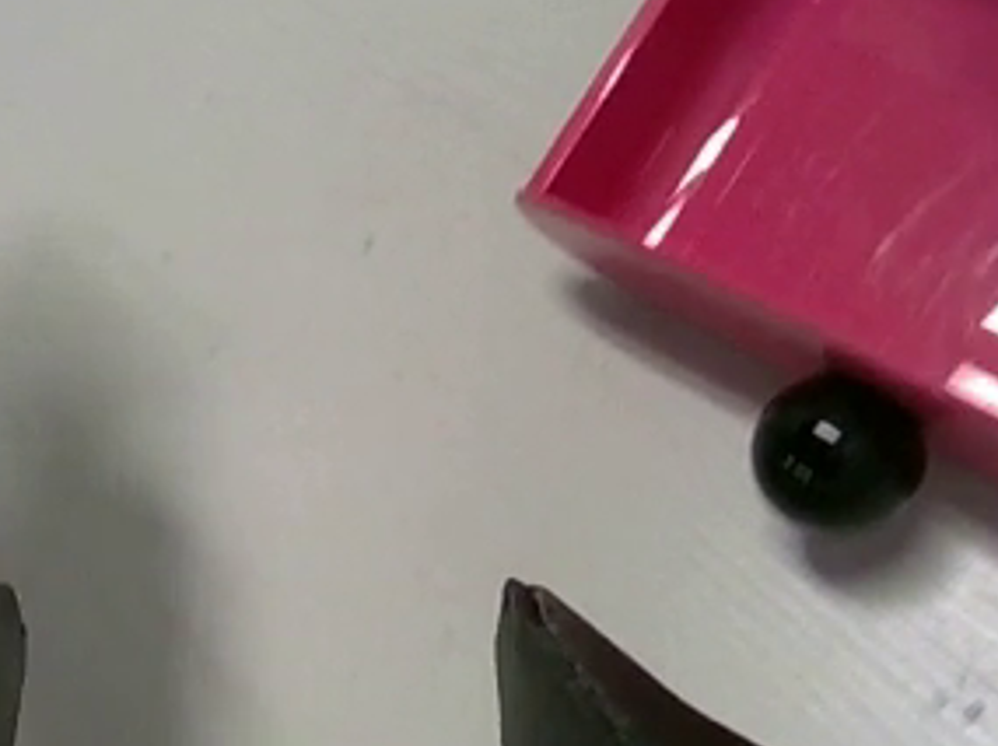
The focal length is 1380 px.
I want to know how far the round black knob seen at column 842, row 457 is from the camera. I need it in mm. Answer: 240mm
For a 10mm opening, is the round black knob seen at column 842, row 457 narrow enough? Answer: nope
